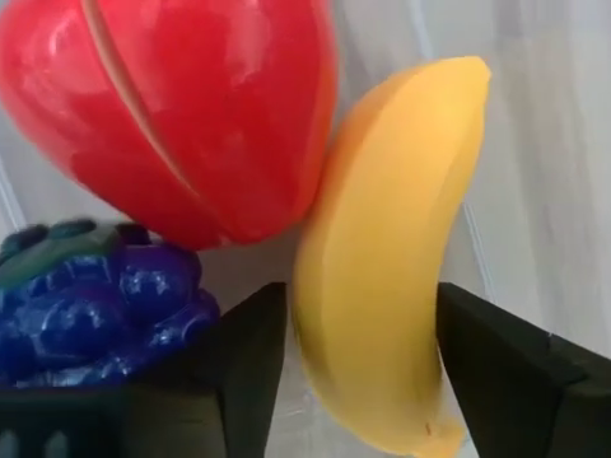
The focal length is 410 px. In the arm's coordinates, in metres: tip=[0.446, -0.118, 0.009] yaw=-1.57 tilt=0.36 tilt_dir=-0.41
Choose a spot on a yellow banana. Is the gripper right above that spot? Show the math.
Yellow banana: at (372, 242)
Spot straight below the gripper: (363, 304)
Offset right in the picture ≈ -0.003 m
Offset up in the picture ≈ 0.018 m
Picture right, in the arm's axes = (cos(yaw), sin(yaw)) = (cos(-1.57), sin(-1.57)) = (0.001, -1.000)
Picture up, in the arm's axes = (-sin(yaw), cos(yaw)) = (1.000, 0.001)
Move = offset right × picture right + offset up × picture up = -0.003 × (0.001, -1.000) + 0.018 × (1.000, 0.001) = (0.018, 0.003) m
Goal = tip + move = (0.446, -0.118) + (0.018, 0.003) = (0.464, -0.115) m
Length of the move = √(0.018² + 0.003²) = 0.018 m
Lined up (within 0.02 m)? 0.018 < 0.02, so yes
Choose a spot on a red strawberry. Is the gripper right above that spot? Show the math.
Red strawberry: at (169, 108)
Spot straight below the gripper: (363, 304)
Offset right in the picture ≈ -0.040 m
Offset up in the picture ≈ 0.040 m
Picture right, in the arm's axes = (cos(yaw), sin(yaw)) = (cos(-1.57), sin(-1.57)) = (0.001, -1.000)
Picture up, in the arm's axes = (-sin(yaw), cos(yaw)) = (1.000, 0.001)
Move = offset right × picture right + offset up × picture up = -0.040 × (0.001, -1.000) + 0.040 × (1.000, 0.001) = (0.040, 0.040) m
Goal = tip + move = (0.446, -0.118) + (0.040, 0.040) = (0.486, -0.078) m
Length of the move = √(0.040² + 0.040²) = 0.057 m
Lined up (within 0.02 m)? 0.057 ≥ 0.02, so no
